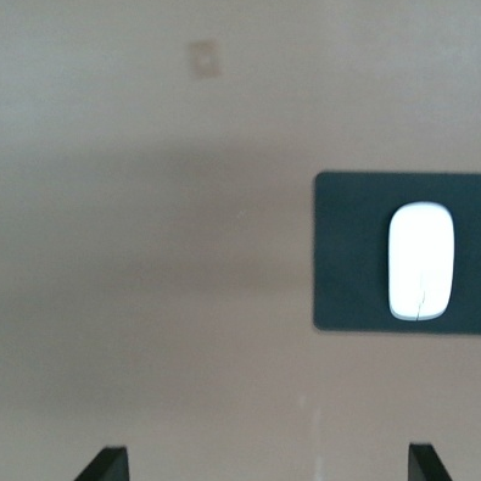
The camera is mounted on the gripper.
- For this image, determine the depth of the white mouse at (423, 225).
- approx. 42.9 centimetres
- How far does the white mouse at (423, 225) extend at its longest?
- approx. 11.5 centimetres
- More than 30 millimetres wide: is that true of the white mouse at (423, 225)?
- yes
